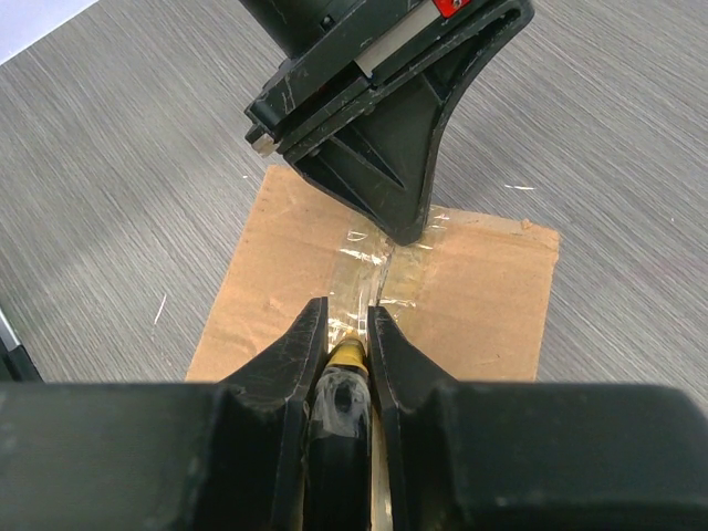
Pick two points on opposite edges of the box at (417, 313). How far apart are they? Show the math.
Real size ≈ 15.9 cm
Edges: (227, 272), (541, 340)
Size in pixels = √((541 − 227)² + (340 − 272)²) = 321 px
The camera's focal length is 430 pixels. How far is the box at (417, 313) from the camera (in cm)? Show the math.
Distance = focal length × real size ÷ size in pixels = 430 × 15.9 ÷ 321 = 21.3 cm
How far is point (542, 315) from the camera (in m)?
0.205
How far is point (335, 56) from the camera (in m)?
0.130
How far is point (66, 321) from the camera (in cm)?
33.7
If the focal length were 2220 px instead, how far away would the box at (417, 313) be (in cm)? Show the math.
Distance = focal length × real size ÷ size in pixels = 2220 × 15.9 ÷ 321 = 110.0 cm
